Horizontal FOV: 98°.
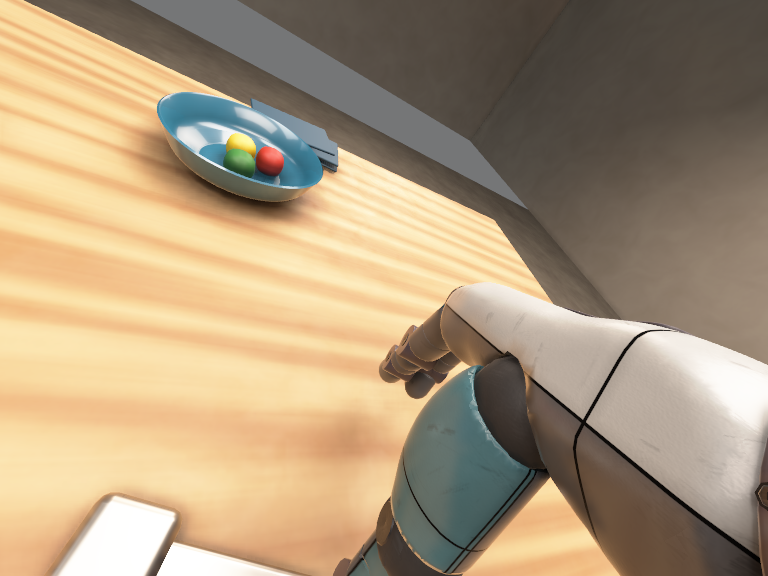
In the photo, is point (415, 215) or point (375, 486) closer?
point (375, 486)

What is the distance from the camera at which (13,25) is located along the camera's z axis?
37.7 centimetres

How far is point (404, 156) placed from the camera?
350.6 cm

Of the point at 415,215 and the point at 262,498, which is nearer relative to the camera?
the point at 262,498

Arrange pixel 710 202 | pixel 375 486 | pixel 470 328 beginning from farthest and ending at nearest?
pixel 710 202, pixel 375 486, pixel 470 328

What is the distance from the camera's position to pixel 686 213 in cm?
327.5

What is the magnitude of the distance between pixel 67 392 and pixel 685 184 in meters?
4.620

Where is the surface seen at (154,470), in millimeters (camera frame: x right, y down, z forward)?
(-124, 98, 180)

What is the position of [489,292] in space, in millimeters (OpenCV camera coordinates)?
(41, 2, 130)

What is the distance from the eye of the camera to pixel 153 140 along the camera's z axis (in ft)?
1.202

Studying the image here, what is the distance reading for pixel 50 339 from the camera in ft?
0.641

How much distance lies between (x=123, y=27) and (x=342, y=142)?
1.584m

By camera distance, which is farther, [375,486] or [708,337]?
[708,337]

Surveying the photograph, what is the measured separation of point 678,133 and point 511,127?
256.0cm

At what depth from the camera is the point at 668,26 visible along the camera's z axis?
3.810 meters

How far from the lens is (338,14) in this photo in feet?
15.511

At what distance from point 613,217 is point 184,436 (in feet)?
15.378

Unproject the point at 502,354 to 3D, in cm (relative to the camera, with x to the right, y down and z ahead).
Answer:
(3.6, 2.0, 10.0)

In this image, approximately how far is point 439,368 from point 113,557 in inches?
7.48

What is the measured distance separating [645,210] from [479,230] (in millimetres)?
3939

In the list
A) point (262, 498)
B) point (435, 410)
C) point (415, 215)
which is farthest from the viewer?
point (415, 215)

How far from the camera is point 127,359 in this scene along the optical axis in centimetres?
20.9

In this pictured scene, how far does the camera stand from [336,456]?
0.771 ft
